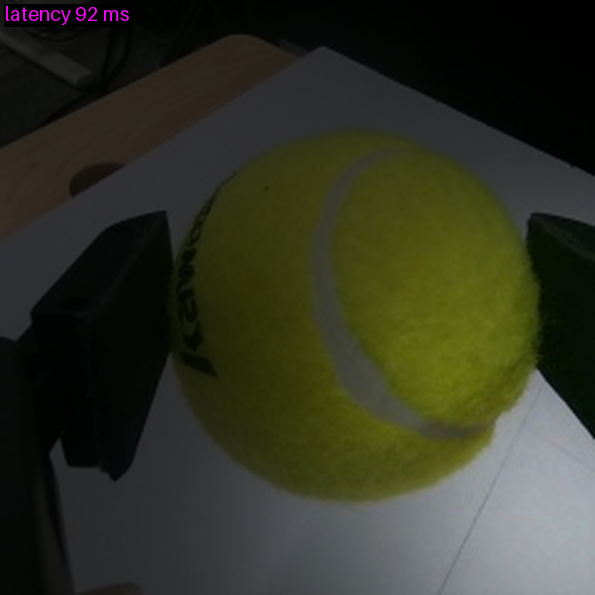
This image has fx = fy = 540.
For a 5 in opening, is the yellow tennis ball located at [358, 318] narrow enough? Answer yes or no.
Yes.
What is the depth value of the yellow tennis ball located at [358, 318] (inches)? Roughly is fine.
3 in.
